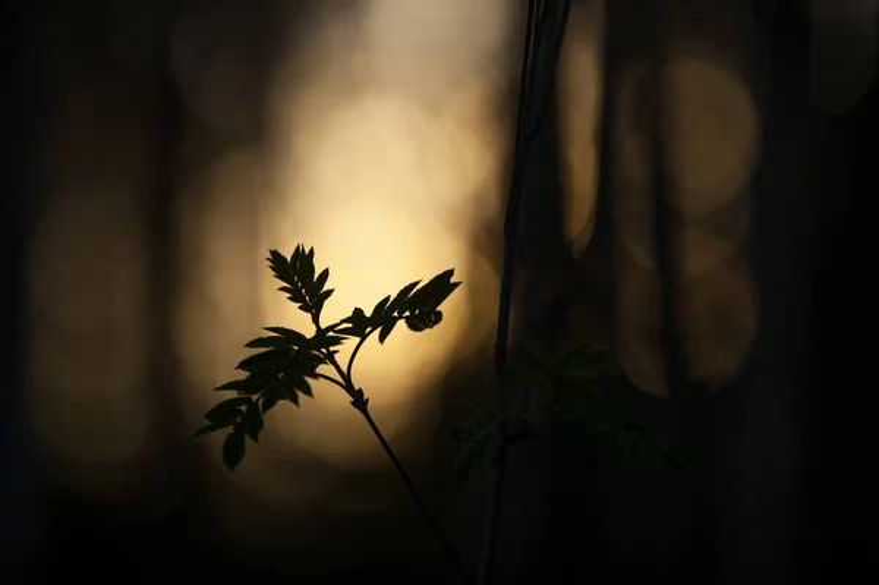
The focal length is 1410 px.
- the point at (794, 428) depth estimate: 1.42 m
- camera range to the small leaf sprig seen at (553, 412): 0.97 m
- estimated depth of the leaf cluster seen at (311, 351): 0.96 m
